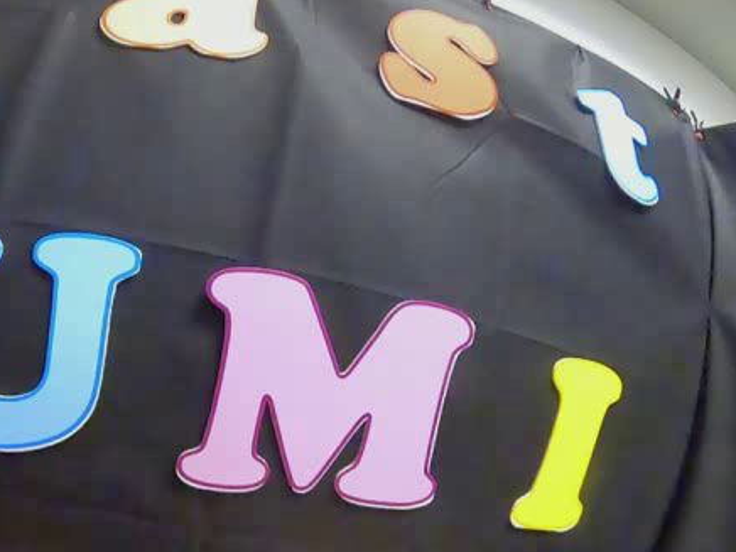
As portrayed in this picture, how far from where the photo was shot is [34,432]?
50.1 cm

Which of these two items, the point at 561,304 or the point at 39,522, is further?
the point at 561,304

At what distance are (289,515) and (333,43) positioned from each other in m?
0.732

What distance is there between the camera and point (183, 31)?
2.135 ft

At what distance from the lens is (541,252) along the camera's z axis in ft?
2.549

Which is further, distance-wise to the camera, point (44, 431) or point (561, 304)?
point (561, 304)

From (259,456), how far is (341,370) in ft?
0.512

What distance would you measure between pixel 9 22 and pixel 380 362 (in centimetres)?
73.1

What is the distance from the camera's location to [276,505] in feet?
1.977

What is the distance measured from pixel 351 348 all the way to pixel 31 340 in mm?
385

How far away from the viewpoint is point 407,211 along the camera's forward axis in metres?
0.713

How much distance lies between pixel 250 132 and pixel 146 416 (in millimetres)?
417

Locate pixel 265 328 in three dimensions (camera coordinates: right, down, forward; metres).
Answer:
(-0.120, 0.070, 0.622)

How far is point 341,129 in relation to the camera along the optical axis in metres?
0.697

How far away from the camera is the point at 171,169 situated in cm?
61.1

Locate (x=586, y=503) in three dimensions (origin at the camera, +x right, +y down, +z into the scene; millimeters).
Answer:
(386, 370, 766)

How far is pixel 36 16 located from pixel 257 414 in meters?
0.696

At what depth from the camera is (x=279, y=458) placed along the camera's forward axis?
0.610m

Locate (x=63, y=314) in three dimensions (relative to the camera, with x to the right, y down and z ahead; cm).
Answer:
(-33.9, 3.9, 53.7)

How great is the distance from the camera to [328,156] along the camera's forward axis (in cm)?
68.3

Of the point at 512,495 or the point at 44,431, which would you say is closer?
the point at 44,431
